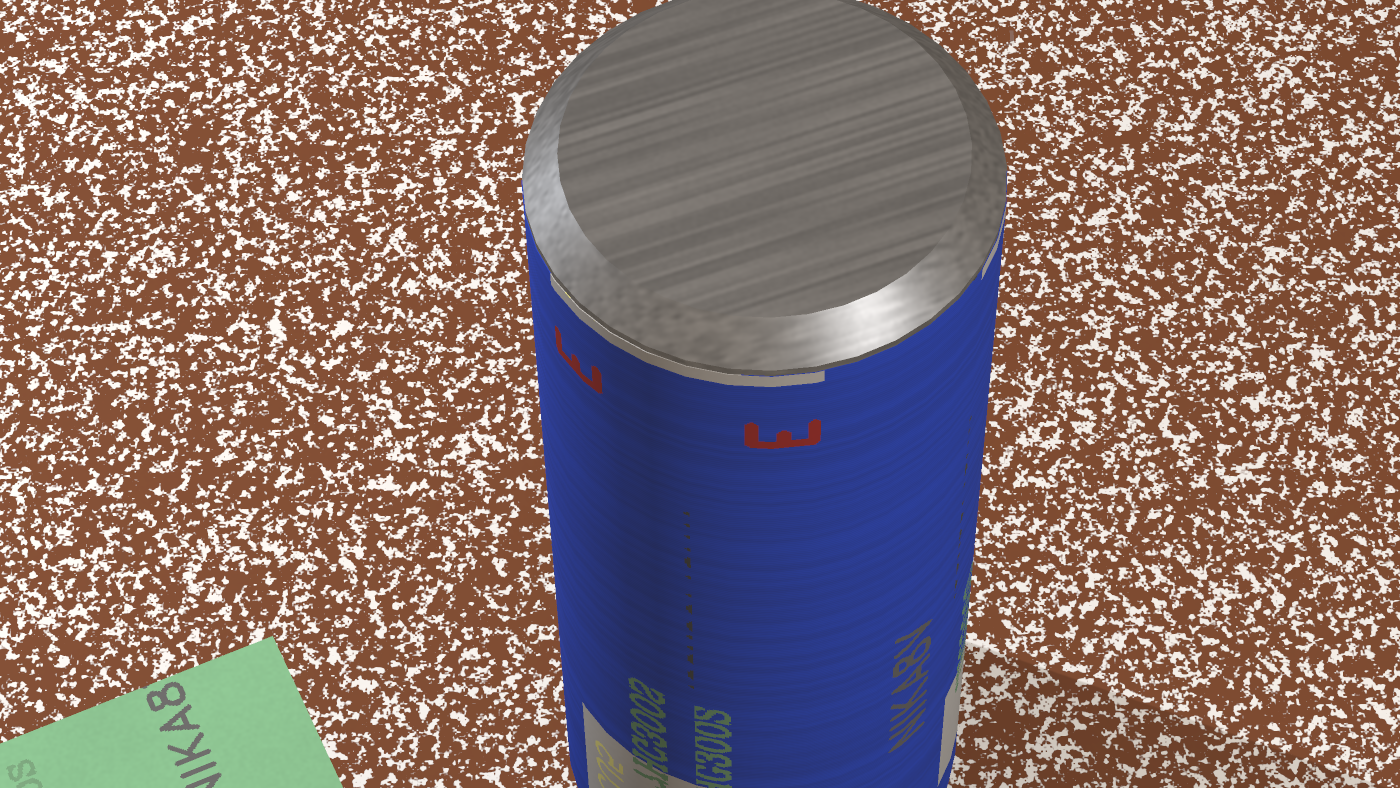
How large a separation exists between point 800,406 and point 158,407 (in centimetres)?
17.5

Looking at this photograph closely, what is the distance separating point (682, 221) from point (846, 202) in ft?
0.058

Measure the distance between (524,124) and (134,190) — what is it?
0.061 meters

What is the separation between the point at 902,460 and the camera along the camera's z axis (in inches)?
16.42

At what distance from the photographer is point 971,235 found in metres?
0.401

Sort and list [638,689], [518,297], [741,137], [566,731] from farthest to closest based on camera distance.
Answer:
[518,297] → [566,731] → [638,689] → [741,137]

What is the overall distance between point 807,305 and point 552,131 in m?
0.037

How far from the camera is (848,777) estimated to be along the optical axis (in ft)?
1.551

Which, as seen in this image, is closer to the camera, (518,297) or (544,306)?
(544,306)

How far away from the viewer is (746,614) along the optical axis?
43.6cm

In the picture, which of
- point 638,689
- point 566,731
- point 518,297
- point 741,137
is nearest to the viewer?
point 741,137

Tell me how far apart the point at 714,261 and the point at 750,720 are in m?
0.080

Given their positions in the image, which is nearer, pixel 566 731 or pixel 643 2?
pixel 566 731

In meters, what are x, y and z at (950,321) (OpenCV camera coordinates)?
(0.027, -0.008, 0.402)

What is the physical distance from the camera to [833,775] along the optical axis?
0.471 meters

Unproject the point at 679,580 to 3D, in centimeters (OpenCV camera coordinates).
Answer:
(-0.2, 2.2, 43.3)

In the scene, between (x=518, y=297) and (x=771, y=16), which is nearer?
(x=771, y=16)

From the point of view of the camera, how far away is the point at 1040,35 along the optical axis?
58.7cm

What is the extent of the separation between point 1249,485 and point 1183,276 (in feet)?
0.124

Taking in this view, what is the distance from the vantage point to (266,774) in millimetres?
481

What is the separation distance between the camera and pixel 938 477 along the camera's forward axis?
0.427 m

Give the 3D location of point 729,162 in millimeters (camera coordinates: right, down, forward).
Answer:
(3, -25, 405)

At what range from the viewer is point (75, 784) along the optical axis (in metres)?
0.480
